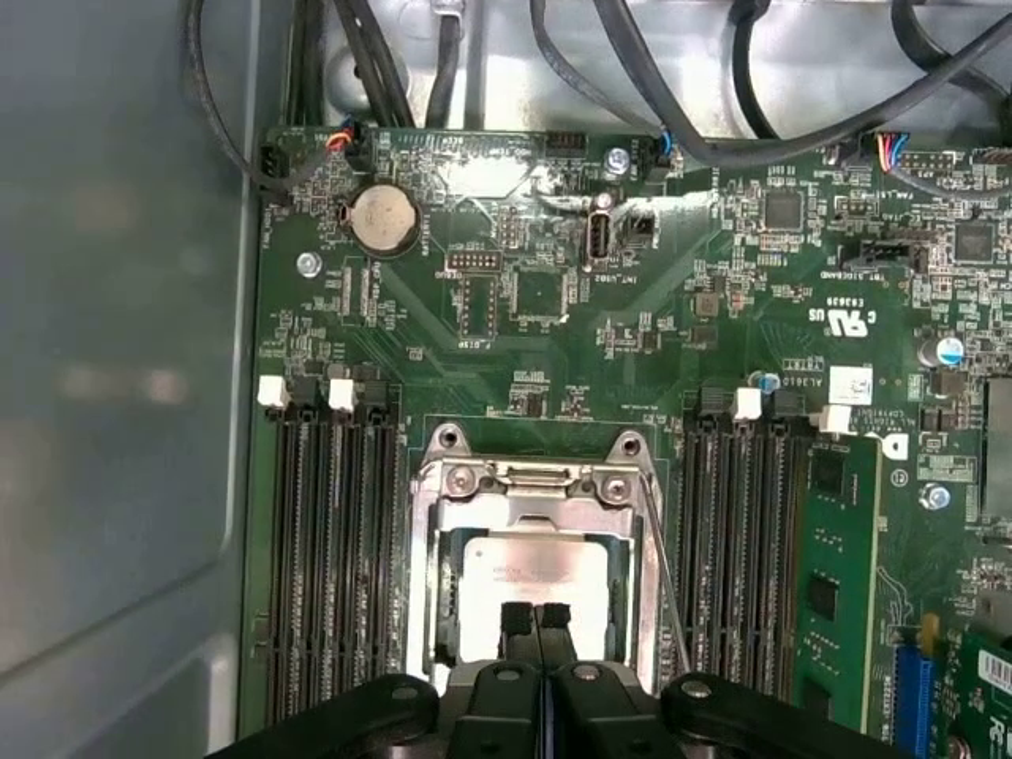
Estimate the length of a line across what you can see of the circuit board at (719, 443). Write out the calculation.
Physical span: about 22.5 cm
Endpoints: (253, 428), (995, 453)
Apparent span = sqrt((995 - 253)^2 + (453 - 428)^2) = 742 px
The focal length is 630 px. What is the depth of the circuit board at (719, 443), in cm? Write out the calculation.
Depth = focal length * physical span / apparent span = 630 * 22.5 / 742 = 19.1 cm
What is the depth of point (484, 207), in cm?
19.5
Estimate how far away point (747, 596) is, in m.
0.188
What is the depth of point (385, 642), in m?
0.193
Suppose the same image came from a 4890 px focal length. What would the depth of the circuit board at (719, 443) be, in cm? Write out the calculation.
Depth = focal length * physical span / apparent span = 4890 * 22.5 / 742 = 148.3 cm
